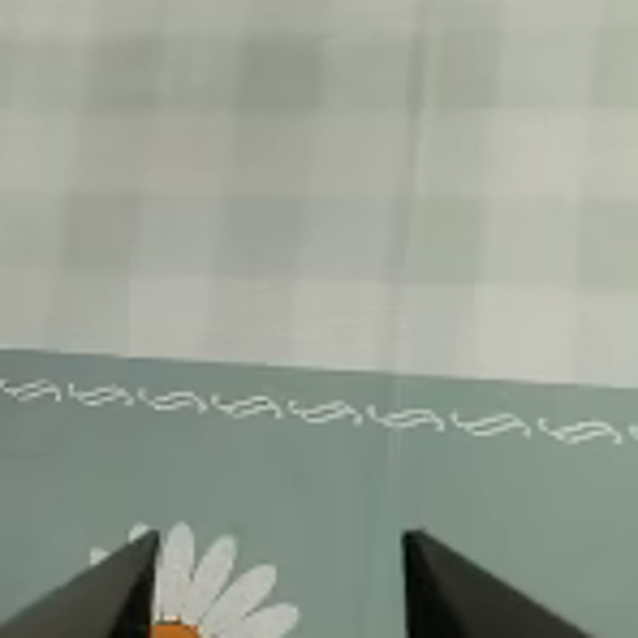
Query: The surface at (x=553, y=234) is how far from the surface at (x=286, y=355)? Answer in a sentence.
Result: I get 12cm.
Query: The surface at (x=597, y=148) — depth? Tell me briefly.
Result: Somewhere near 42cm.
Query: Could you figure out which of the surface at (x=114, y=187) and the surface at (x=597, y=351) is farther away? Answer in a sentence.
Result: The surface at (x=114, y=187) is further away.
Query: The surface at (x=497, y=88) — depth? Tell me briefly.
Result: 44cm from the camera.
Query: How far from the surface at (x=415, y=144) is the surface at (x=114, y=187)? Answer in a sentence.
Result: It's about 14cm.
